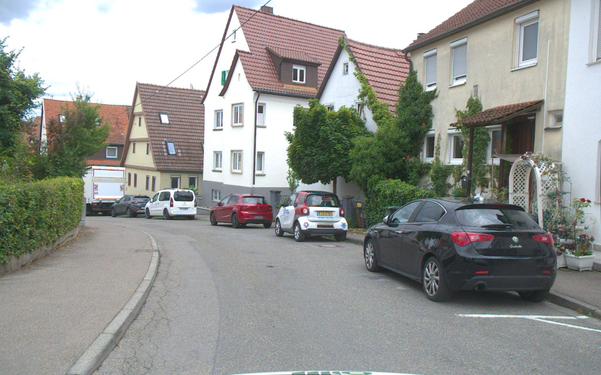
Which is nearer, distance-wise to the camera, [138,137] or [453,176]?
[453,176]

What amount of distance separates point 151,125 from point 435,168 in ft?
99.5

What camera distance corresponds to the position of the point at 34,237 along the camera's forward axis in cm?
892

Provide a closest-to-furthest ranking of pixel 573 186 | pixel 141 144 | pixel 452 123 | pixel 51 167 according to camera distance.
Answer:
1. pixel 573 186
2. pixel 452 123
3. pixel 51 167
4. pixel 141 144

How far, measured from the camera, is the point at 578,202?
366 inches

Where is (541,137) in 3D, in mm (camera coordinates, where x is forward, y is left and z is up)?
(12625, -5894, 1131)

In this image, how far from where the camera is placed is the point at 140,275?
816 cm

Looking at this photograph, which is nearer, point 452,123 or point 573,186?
point 573,186

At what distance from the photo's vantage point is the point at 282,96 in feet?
104

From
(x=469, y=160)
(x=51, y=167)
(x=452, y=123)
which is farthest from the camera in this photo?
(x=51, y=167)

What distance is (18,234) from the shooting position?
8172 mm

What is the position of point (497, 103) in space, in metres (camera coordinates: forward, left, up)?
(14.22, -5.41, 2.17)

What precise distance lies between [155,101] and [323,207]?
31.2 metres

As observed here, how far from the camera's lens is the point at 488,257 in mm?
6721

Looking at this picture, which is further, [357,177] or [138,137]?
[138,137]

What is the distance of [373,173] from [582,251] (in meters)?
9.26

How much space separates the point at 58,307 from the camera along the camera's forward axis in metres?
5.66

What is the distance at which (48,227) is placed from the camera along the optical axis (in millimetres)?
9881

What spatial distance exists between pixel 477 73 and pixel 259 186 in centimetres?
1832

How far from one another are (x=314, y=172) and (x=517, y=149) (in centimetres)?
940

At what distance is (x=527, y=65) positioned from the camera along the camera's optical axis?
13217mm

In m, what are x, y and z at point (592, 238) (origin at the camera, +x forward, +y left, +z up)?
(11.02, -6.27, -1.12)

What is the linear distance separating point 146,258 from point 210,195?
2753 cm
